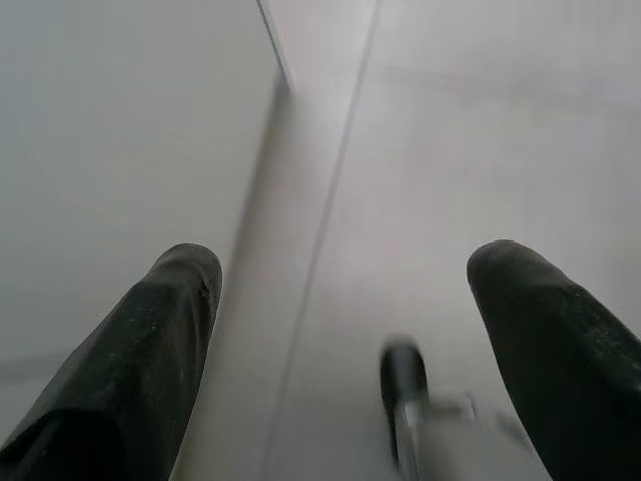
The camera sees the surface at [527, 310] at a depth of 7.8 centimeters.
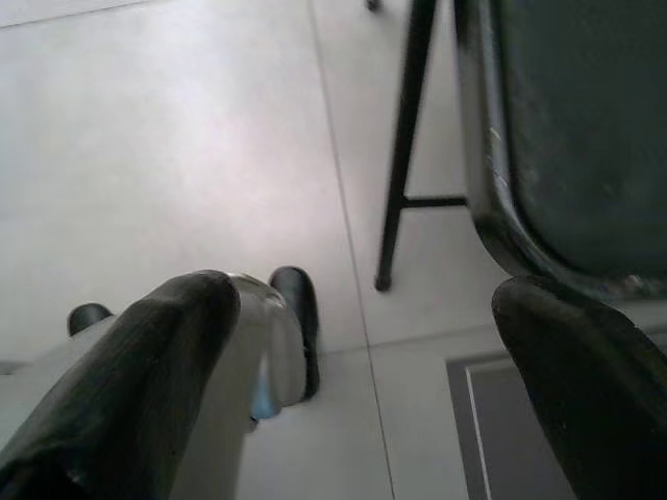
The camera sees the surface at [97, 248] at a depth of 63.3 centimeters.
